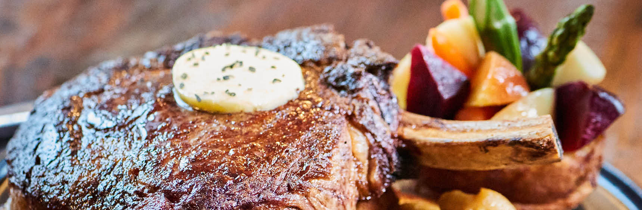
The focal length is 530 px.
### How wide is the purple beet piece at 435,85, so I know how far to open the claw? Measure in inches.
roughly 1.0 in

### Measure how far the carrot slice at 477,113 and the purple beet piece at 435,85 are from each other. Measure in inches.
~0.9 in

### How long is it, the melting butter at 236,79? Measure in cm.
It measures roughly 4.4 cm.

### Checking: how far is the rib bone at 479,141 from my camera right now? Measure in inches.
Estimated at 6.8 in.

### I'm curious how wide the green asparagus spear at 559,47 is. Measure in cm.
1.1 cm or so.

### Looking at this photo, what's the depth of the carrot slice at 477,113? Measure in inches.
8.9 in from the camera.

